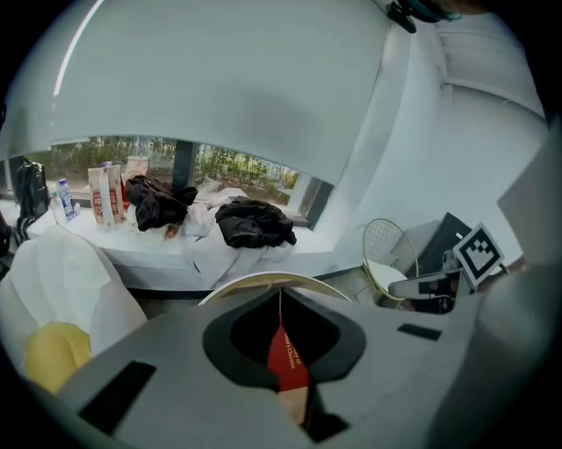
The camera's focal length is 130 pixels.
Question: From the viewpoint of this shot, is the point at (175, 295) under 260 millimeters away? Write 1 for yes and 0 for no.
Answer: 0

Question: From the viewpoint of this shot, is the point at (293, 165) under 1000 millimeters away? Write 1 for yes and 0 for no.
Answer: 1

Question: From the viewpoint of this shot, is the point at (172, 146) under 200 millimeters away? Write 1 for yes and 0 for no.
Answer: 0

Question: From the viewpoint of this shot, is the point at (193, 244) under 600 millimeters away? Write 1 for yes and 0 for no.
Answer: 1

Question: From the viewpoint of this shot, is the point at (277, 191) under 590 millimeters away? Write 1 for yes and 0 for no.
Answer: 0

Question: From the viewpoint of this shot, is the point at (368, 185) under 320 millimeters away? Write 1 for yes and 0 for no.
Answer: 0

